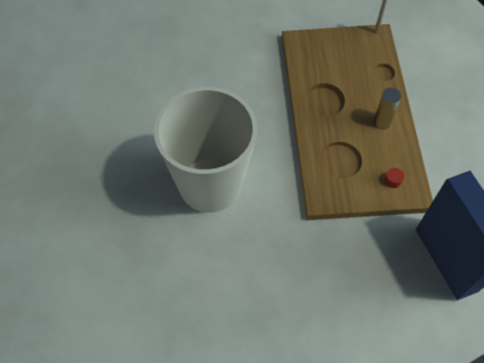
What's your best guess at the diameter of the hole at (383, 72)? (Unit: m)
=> 0.018 m
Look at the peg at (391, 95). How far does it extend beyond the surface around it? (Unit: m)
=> 0.035 m
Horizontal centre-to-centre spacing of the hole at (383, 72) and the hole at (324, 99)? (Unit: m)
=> 0.056 m
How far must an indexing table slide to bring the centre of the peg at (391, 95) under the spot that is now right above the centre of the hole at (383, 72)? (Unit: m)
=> 0.049 m
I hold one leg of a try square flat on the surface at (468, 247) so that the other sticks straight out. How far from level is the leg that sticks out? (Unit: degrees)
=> 0°
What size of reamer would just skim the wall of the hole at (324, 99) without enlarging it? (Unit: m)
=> 0.032 m
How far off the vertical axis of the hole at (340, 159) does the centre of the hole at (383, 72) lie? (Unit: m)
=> 0.092 m
